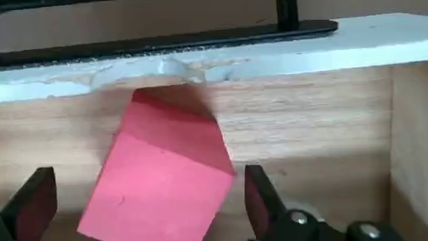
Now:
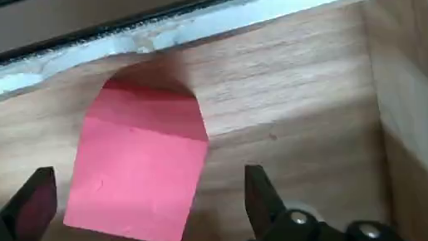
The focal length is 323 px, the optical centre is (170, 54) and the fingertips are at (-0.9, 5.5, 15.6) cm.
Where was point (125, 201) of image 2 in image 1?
[143, 220]
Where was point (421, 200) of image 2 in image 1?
out of view
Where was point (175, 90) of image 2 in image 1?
[199, 112]
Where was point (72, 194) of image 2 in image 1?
[91, 204]
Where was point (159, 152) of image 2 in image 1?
[185, 179]
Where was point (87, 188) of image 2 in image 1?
[107, 201]
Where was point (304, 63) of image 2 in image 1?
[326, 107]
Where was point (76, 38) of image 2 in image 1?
[122, 52]
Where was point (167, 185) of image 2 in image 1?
[187, 212]
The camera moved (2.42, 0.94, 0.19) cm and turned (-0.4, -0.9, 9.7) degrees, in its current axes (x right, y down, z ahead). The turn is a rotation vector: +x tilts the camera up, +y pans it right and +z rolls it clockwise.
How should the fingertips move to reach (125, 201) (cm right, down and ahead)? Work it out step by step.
In image 1: (143, 220)
Lens distortion: small
Without the rotation = (143, 220) rotated by (0.4, 0.9, -9.7) degrees = (176, 219)
Disparity in x = 176 − 125 = 51 px
Pixels from centre = 176 − 170 = 6 px
Depth = (focal length × move right − pixels from centre × move ahead) ÷ disparity = (323 × 2.42 − 6 × 0.19) ÷ 51 = (781.66 − 1.14) ÷ 51 = 780.52 ÷ 51 = 15.3 cm
Right of the camera = (x − centre x) × depth ÷ focal length = (125 − 170) × 15.3 ÷ 323 = -2.1 cm
Down from the camera = (y − centre y) × depth ÷ focal length = (201 − 54) × 15.3 ÷ 323 = 7.0 cm
Offset = (right, down, depth) − fingertips = (-2.1, 7.0, 15.3) − (-0.9, 5.5, 15.6) = (-1.2, 1.5, -0.3) cm
Between the fingers? maybe
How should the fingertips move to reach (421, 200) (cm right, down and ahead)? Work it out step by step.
In image 1: out of view, so can't triangulate
Depth by eye ≈ 19.7 cm
Right of the camera ≈ 15.5 cm
Down from the camera ≈ 9.0 cm
Offset = (right, down, depth) − fingertips = (15.5, 9.0, 19.7) − (-0.9, 5.5, 15.6) = (16.4, 3.5, 4.1) cm
Between the fingers? no
